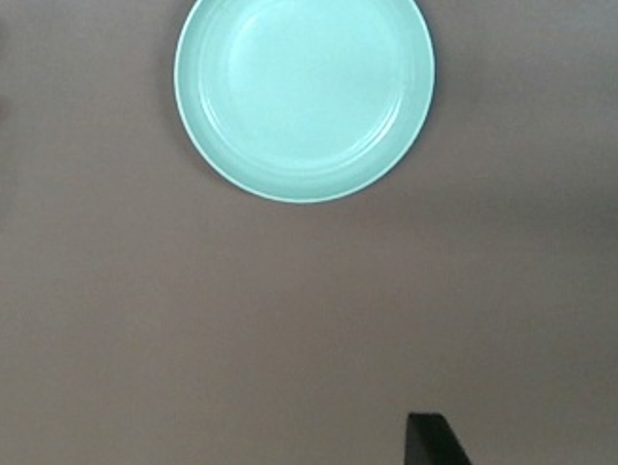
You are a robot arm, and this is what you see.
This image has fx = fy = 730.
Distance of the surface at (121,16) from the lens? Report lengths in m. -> 0.553 metres
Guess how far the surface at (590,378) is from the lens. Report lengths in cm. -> 68.4 centimetres
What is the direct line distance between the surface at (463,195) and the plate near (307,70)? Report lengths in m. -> 0.167 metres
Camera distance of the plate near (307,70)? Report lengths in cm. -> 57.2 centimetres
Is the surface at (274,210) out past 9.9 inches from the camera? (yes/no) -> Yes
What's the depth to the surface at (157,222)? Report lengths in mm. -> 609 millimetres
